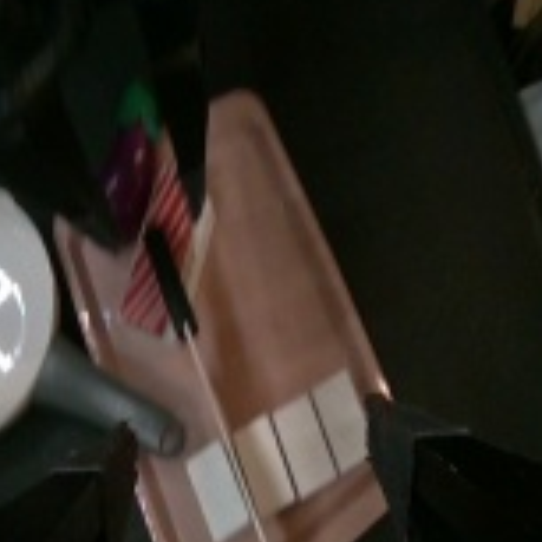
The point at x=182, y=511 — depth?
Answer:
Roughly 0.311 m from the viewpoint.
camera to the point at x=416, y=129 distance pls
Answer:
Roughly 0.373 m.
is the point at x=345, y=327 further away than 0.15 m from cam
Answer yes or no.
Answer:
yes
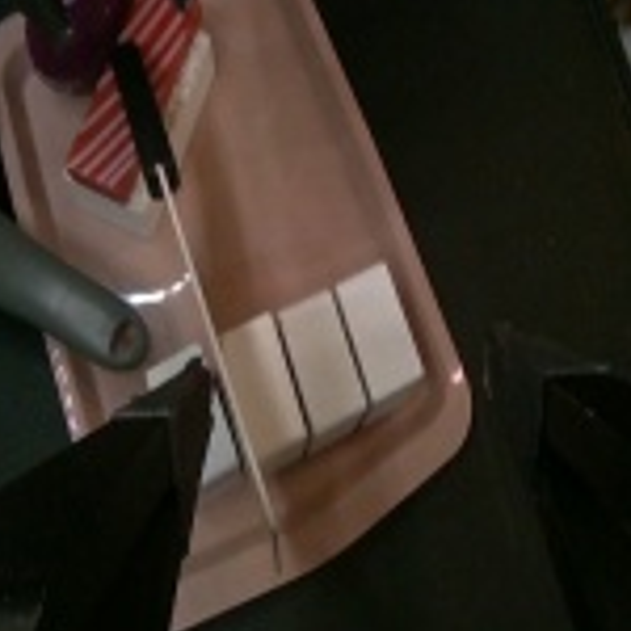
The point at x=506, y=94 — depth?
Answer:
Roughly 0.318 m from the viewpoint.
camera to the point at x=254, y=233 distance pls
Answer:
Roughly 0.293 m.
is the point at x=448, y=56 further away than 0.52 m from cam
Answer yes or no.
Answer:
no
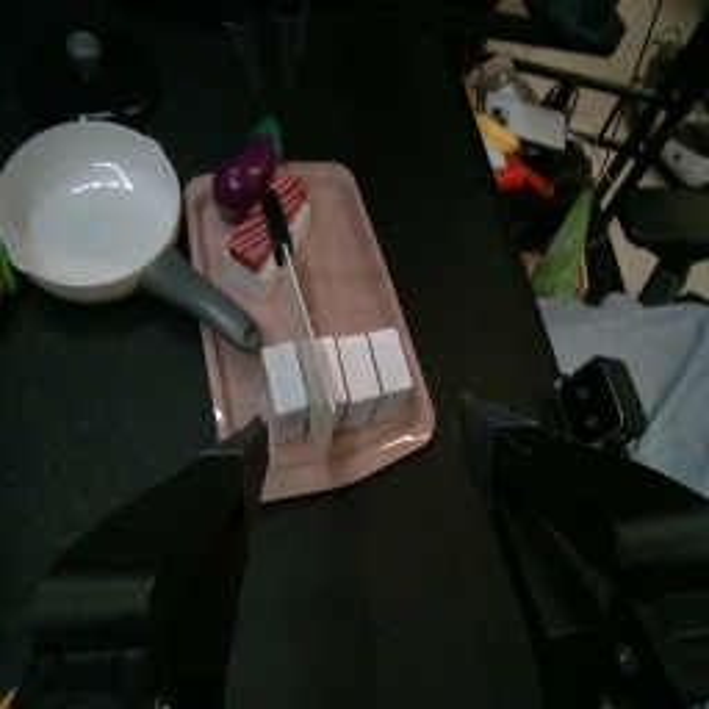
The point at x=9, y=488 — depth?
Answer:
Roughly 0.253 m from the viewpoint.
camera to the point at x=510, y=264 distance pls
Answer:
Roughly 0.406 m.
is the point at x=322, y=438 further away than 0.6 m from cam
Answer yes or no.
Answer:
no
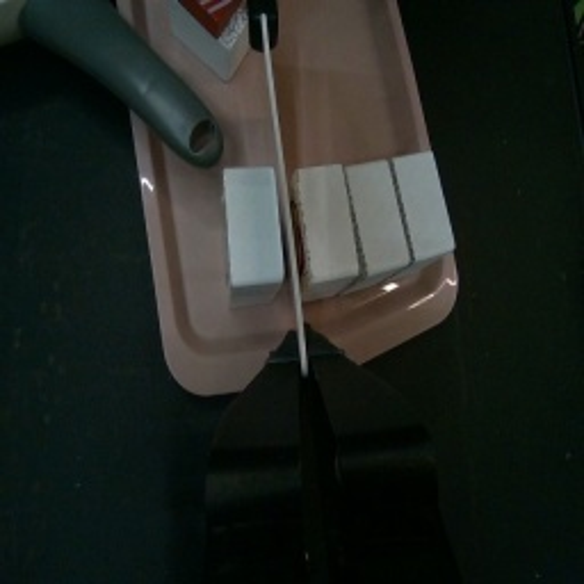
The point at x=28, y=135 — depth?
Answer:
Roughly 0.158 m from the viewpoint.
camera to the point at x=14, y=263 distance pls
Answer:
Roughly 0.152 m.
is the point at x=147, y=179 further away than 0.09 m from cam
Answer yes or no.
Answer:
yes
